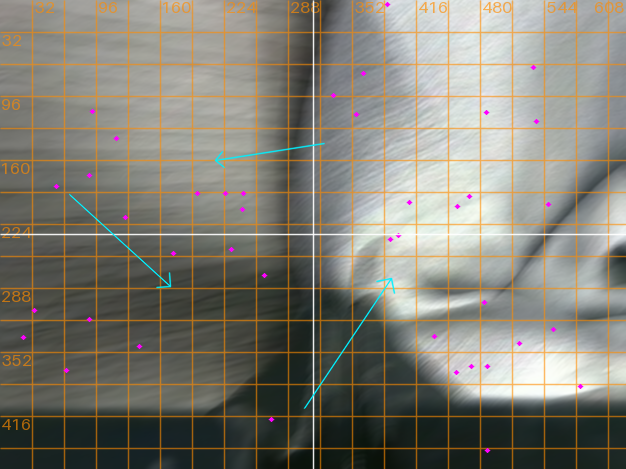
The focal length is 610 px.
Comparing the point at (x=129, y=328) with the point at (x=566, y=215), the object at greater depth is the point at (x=566, y=215).
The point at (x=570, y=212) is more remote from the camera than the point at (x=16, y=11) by 4 in.
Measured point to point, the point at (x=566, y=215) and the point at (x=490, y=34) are 3 in apart.
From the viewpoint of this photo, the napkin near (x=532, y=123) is 7 in away.
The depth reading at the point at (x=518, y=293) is 8 in.
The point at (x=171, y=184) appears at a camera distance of 5 in.
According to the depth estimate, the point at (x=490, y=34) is 6 in from the camera.
